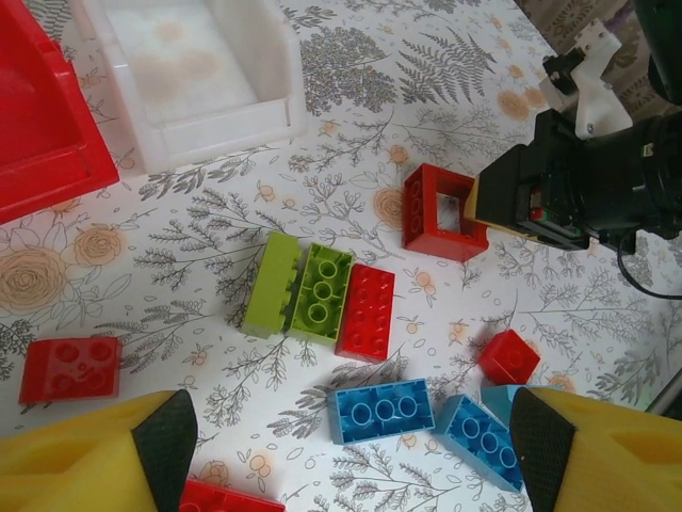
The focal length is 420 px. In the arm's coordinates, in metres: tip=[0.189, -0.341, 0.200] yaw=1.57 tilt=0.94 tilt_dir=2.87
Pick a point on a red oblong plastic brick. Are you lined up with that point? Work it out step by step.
Red oblong plastic brick: at (65, 368)
Spot straight below the gripper: (251, 437)
Gap right in the picture ≈ -0.103 m
Gap up in the picture ≈ 0.033 m
Picture right, in the arm's axes = (cos(yaw), sin(yaw)) = (cos(1.57), sin(1.57)) = (0.001, 1.000)
Picture up, in the arm's axes = (-sin(yaw), cos(yaw)) = (-1.000, 0.001)
Move = gap right · picture right + gap up · picture up = -0.103 · (0.001, 1.000) + 0.033 · (-1.000, 0.001) = (-0.033, -0.103) m
Target = tip + move = (0.189, -0.341) + (-0.033, -0.103) = (0.156, -0.444) m
Length of the move = √((-0.033)² + (-0.103)²) = 0.108 m
Lined up (within 0.02 m)? 0.108 ≥ 0.02, so no
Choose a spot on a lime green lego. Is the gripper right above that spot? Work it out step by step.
Lime green lego: at (271, 296)
Spot straight below the gripper: (251, 437)
Gap right in the picture ≈ 0.002 m
Gap up in the picture ≈ 0.080 m
Picture right, in the arm's axes = (cos(yaw), sin(yaw)) = (cos(1.57), sin(1.57)) = (0.001, 1.000)
Picture up, in the arm's axes = (-sin(yaw), cos(yaw)) = (-1.000, 0.001)
Move = gap right · picture right + gap up · picture up = 0.002 · (0.001, 1.000) + 0.080 · (-1.000, 0.001) = (-0.080, 0.002) m
Target = tip + move = (0.189, -0.341) + (-0.080, 0.002) = (0.109, -0.339) m
Length of the move = √((-0.080)² + 0.002²) = 0.080 m
Lined up (within 0.02 m)? 0.080 ≥ 0.02, so no
